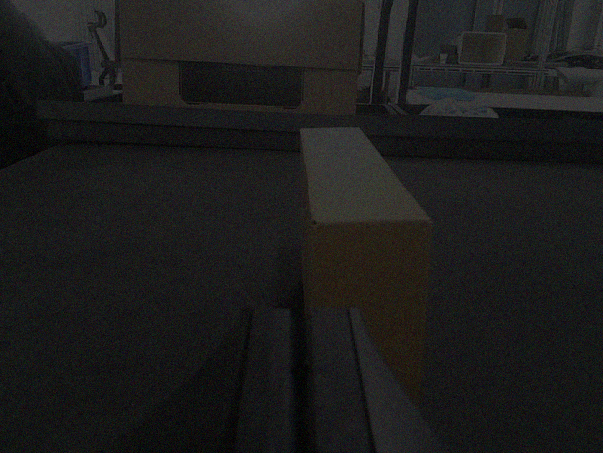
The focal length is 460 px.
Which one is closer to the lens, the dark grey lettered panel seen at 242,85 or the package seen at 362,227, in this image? The package
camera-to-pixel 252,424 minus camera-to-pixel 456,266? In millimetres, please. -431 mm
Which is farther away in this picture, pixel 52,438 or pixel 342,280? Pixel 52,438
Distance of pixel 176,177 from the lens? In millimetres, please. 772 mm
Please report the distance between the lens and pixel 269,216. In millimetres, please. 621 mm
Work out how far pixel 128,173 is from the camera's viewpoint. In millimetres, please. 790 mm
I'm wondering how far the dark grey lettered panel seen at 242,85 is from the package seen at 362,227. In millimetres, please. 784 mm
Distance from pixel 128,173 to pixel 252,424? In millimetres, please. 767 mm
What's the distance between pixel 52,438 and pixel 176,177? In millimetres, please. 530 mm
